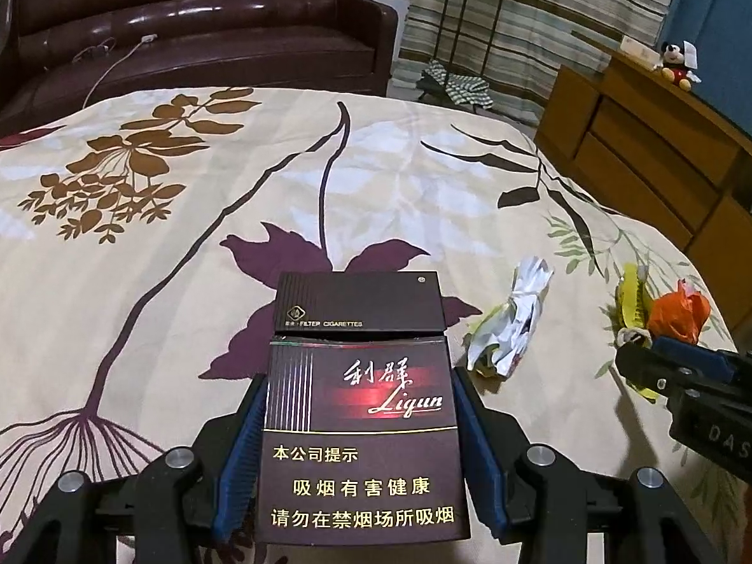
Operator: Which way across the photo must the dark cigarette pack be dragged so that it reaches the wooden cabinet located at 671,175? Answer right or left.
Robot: Right
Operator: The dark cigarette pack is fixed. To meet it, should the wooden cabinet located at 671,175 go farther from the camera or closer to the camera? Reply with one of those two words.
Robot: Closer
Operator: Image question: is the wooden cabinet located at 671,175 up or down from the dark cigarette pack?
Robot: Up
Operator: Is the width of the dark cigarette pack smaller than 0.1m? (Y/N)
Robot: Y
